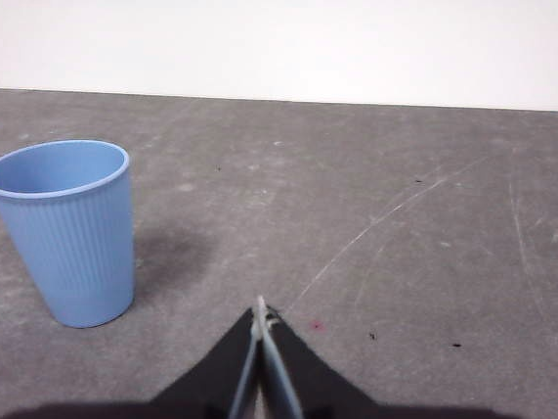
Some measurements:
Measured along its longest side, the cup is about 0.121 m.
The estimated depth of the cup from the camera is 0.235 m.
